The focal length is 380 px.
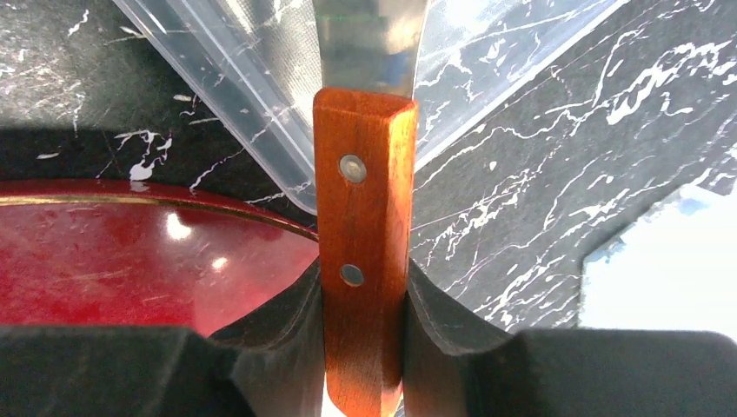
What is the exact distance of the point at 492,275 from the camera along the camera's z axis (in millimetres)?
263

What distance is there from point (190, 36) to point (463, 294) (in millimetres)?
218

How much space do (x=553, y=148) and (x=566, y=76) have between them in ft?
0.139

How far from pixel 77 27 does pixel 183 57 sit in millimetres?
25

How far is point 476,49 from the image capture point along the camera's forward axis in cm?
15.9

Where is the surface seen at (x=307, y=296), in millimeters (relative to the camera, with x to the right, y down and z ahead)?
(-16, 22, 97)

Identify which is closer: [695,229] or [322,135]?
[322,135]

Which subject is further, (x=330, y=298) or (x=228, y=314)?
(x=228, y=314)

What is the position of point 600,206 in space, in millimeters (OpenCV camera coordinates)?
(176, -5, 285)

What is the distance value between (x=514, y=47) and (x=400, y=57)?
112mm

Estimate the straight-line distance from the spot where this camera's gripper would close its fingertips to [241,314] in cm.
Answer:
6.1

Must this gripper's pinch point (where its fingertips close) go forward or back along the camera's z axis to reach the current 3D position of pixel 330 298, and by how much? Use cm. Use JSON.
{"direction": "back", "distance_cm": 4.4}

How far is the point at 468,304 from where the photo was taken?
0.884ft

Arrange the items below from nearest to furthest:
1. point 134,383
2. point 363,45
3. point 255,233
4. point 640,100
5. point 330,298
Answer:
1. point 134,383
2. point 363,45
3. point 330,298
4. point 255,233
5. point 640,100

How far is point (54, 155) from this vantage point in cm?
11.0

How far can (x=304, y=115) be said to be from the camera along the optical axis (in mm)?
139

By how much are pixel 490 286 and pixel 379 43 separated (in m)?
0.227

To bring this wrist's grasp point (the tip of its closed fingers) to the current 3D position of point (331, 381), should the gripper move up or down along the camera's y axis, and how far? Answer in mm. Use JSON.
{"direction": "down", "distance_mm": 36}

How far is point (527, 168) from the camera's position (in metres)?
0.218

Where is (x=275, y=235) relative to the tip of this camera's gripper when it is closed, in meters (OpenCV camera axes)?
(-0.030, -0.008, 0.004)

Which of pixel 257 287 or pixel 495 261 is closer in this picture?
pixel 257 287

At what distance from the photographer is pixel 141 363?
3.2 centimetres

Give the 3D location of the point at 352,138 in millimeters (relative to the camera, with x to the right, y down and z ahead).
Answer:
(-4, -16, 80)

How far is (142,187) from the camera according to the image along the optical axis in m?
0.122

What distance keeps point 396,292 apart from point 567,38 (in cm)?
15.9

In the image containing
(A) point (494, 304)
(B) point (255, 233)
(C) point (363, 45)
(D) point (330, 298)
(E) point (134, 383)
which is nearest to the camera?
(E) point (134, 383)

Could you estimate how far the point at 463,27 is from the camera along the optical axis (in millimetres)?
150
